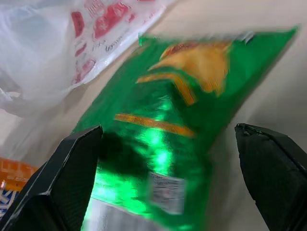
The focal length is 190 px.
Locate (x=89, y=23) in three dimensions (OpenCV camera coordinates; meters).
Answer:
(-0.084, -0.124, 0.255)

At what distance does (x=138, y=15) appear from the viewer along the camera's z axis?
240 mm

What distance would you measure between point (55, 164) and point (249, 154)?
0.254 feet

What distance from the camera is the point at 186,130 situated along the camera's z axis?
0.294ft

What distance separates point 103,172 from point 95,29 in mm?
223

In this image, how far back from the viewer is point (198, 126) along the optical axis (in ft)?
0.327

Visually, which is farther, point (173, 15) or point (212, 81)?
point (173, 15)

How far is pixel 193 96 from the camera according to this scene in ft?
0.329

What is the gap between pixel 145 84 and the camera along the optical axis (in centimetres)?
10.7

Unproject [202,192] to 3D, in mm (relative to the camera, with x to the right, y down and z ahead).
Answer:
(24, 36, 89)

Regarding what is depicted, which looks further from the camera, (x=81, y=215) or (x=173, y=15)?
(x=173, y=15)

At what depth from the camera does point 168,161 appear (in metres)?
0.085

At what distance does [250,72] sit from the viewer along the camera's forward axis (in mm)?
116

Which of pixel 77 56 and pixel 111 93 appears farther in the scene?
pixel 77 56

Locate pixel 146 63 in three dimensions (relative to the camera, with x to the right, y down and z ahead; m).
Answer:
(-0.003, -0.036, 0.132)

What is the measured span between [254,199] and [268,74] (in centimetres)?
7.5

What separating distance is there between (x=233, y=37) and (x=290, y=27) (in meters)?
0.034

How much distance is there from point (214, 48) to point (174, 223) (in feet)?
0.339

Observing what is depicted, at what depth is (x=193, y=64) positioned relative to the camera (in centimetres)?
10.8

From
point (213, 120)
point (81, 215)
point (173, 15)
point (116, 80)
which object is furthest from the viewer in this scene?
point (173, 15)

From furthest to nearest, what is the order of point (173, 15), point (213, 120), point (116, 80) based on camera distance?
point (173, 15)
point (116, 80)
point (213, 120)

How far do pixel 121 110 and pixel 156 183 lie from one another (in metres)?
0.042

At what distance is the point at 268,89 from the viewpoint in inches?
4.34
